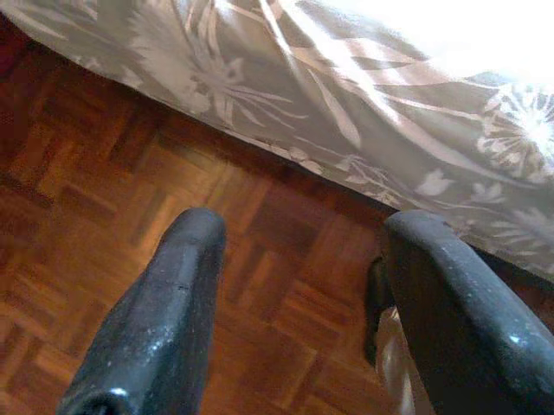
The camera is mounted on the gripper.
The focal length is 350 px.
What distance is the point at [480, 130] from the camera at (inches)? 9.9 inches.
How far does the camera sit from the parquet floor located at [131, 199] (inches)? 27.6 inches.
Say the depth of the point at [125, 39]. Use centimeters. 30.7 centimeters.
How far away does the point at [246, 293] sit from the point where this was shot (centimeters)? 66.6 centimeters.
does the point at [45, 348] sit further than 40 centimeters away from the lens Yes.
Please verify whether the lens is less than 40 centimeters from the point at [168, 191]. No.
